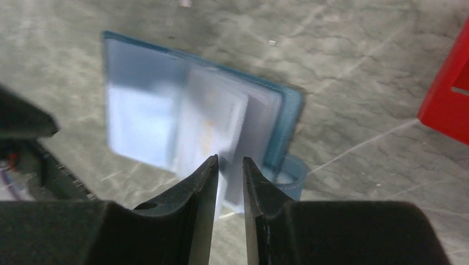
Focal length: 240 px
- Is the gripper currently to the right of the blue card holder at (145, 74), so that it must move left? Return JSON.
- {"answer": true}
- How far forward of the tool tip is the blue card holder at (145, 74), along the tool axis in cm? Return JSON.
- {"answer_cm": 6.5}
